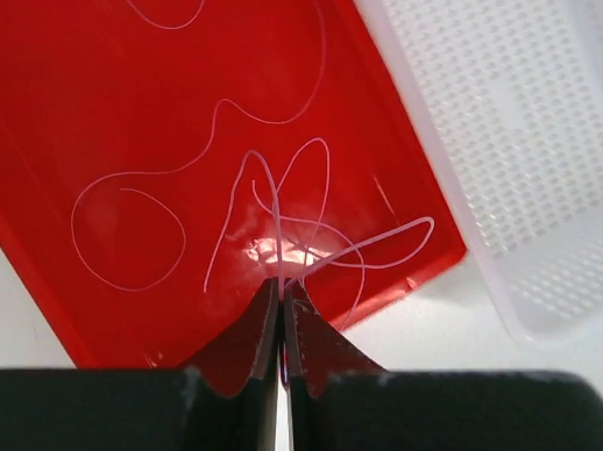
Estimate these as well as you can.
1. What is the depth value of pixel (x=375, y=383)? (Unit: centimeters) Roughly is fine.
~3 centimeters
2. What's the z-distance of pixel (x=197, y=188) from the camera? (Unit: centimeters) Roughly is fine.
~38 centimeters
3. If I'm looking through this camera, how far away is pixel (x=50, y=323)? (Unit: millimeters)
~297 millimeters
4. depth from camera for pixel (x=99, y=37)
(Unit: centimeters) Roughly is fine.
~36 centimeters
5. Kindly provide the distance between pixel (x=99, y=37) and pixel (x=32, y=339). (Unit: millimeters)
~253 millimeters
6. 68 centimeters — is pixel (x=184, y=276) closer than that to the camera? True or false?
True
